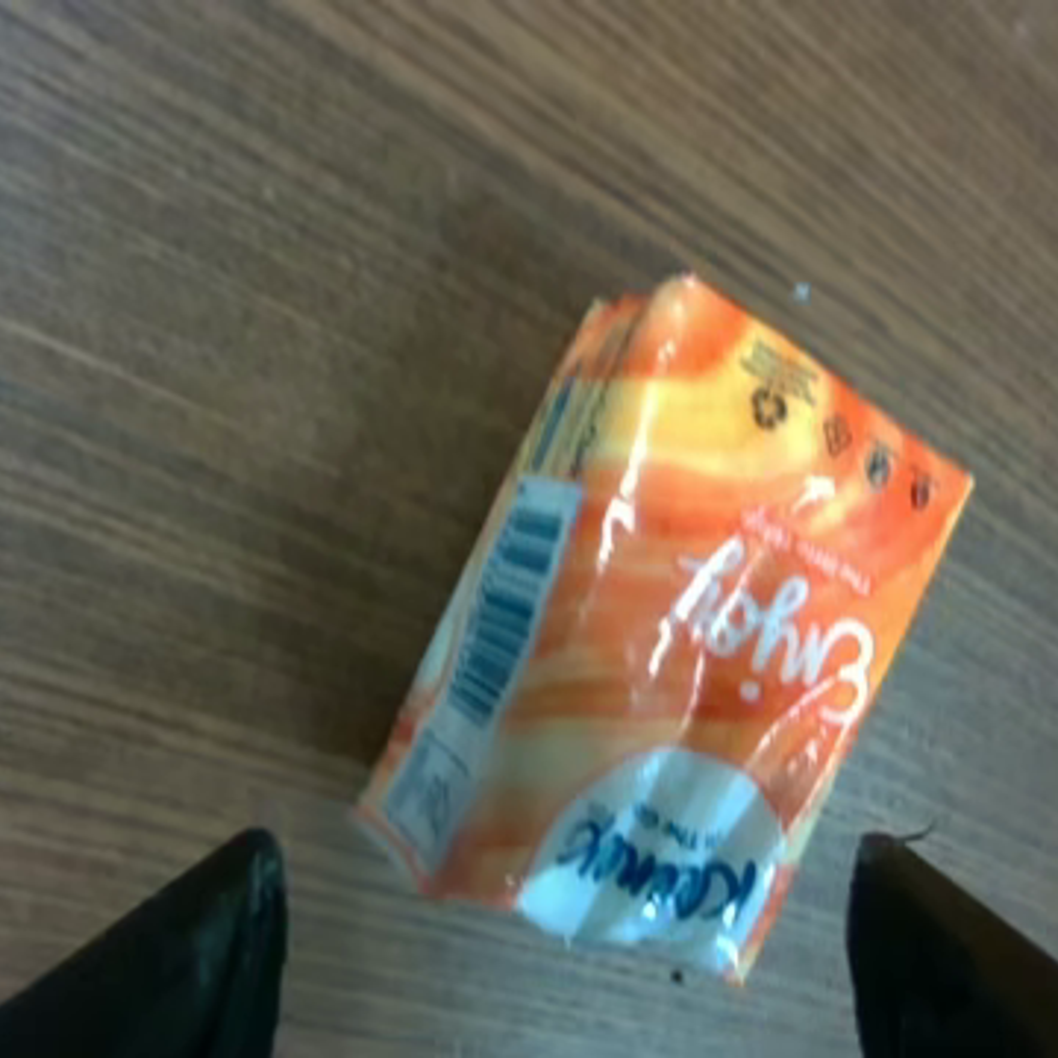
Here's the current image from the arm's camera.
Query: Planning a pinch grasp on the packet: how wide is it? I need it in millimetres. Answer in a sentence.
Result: The span of the packet from edge to edge is 52 millimeters.
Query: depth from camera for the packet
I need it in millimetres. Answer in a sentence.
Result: In this image, the depth of the packet is roughly 107 millimeters.
